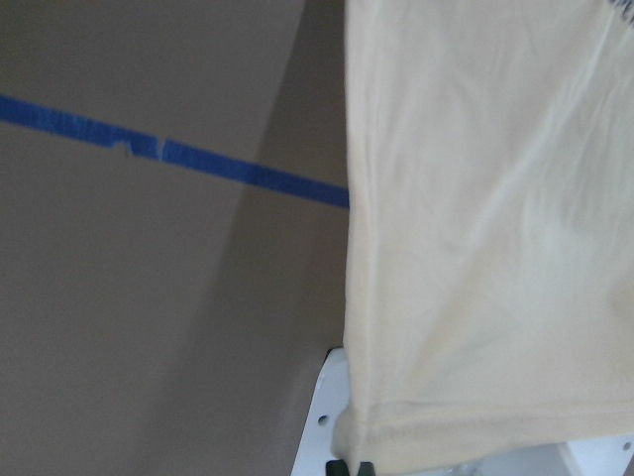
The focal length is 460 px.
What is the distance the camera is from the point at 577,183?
267 mm

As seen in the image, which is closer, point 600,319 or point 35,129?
point 35,129

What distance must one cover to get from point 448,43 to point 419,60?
18mm

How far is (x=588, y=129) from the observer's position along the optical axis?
0.847 feet

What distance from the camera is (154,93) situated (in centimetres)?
20.9

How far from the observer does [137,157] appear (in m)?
0.21

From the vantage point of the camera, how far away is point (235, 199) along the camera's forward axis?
0.23m

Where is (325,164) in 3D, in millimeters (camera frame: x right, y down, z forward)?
(4, -39, 235)

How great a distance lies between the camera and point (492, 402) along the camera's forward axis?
27.5 centimetres

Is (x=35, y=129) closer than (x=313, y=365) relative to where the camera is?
Yes

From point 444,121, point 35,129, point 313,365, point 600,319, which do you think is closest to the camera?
point 35,129

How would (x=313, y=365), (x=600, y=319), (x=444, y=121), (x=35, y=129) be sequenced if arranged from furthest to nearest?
(x=600, y=319) → (x=313, y=365) → (x=444, y=121) → (x=35, y=129)

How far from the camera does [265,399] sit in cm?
26.3

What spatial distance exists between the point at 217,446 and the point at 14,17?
0.23 metres

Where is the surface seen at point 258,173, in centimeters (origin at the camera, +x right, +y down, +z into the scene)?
(-2.9, -3.3, 22.7)

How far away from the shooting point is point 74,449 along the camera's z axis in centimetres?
24.3

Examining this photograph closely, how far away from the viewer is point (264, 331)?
0.25 metres

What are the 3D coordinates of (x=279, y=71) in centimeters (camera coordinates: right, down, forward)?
(-1.8, -8.0, 21.8)

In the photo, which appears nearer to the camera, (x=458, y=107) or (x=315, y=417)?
(x=458, y=107)

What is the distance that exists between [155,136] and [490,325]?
0.682ft

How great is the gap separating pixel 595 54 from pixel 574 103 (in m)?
0.03

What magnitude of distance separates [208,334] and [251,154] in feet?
0.32

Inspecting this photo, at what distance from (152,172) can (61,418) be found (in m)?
0.14
